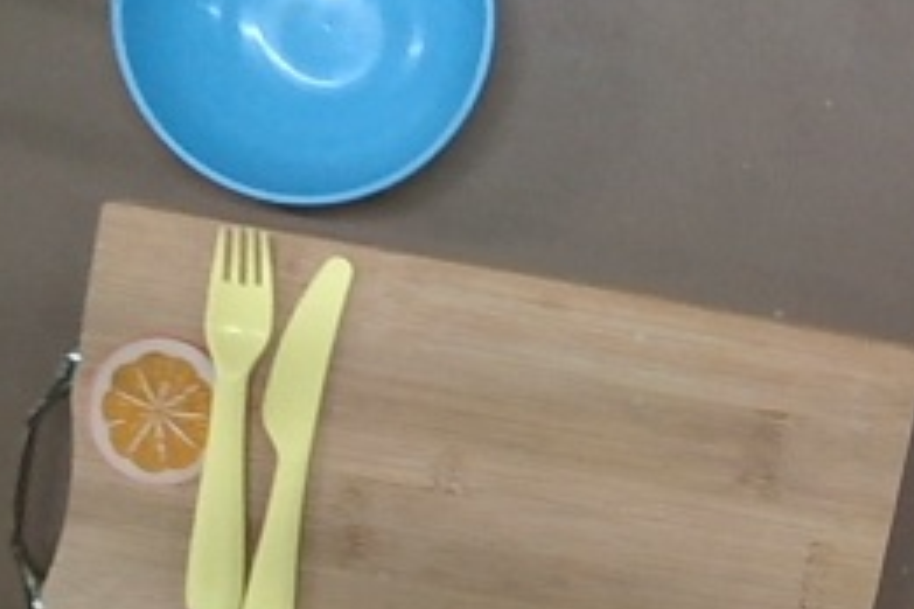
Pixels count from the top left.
1. What does the orange at (148, 386) measure across? Measure in cm. Leave out the unit.
4.8
2. distance camera the orange at (148, 386)
Measure in cm. Leave out the unit.
52.9
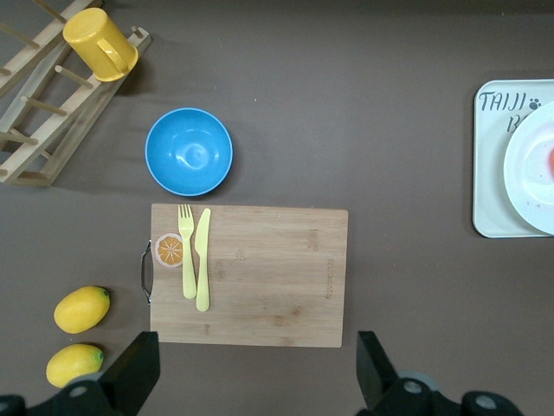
3. distance camera the orange at (168, 249)
Measure in cm. Leave out the unit.
56.1
